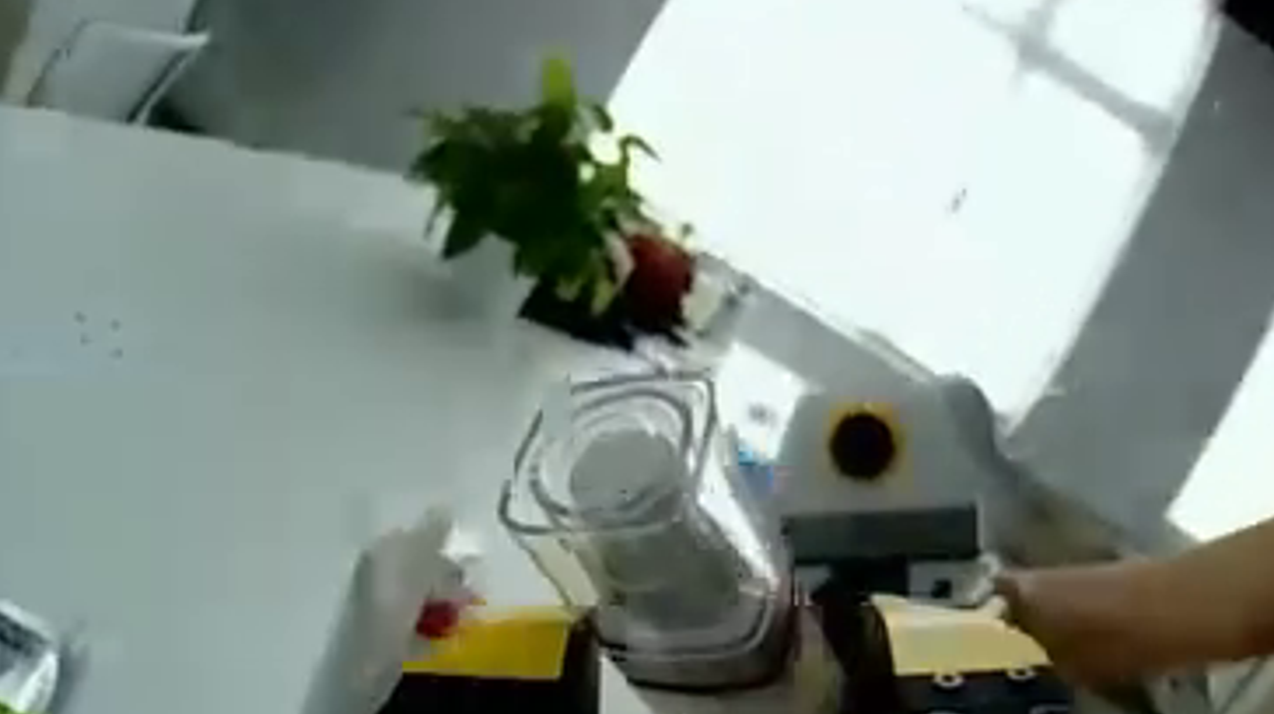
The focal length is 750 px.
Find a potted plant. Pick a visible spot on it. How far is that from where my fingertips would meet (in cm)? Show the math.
Where the fingertips would meet: pixel (685, 579), depth ≈ 12.4 cm
Potted plant: pixel (537, 197), depth ≈ 97.9 cm
Forward = object depth − fingertip depth = 97.9 − 12.4 = 85.5 cm
Right of the fingertips ≈ -21.6 cm
Down from the fingertips ≈ -17.8 cm
Distance = √(forward² + right² + down²) = √(85.5² + (-21.6)² + (-17.8)²) = 90.0 cm
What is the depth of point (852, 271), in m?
2.386
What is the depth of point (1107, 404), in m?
2.179
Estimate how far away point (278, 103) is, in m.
2.593
